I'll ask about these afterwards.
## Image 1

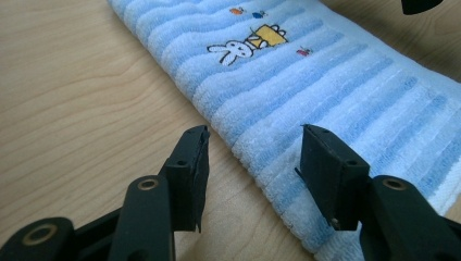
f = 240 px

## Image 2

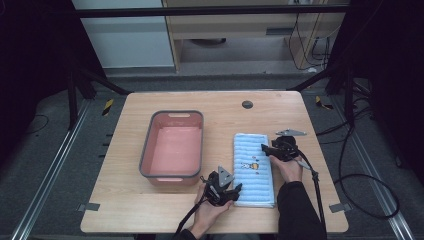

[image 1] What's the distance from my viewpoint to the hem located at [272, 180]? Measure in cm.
11
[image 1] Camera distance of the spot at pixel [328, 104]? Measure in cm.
13
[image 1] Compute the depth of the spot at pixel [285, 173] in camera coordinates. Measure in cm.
11
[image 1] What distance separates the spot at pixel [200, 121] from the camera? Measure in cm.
14
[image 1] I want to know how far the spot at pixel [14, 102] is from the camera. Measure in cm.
14
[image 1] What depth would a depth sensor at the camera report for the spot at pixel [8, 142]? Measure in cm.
12
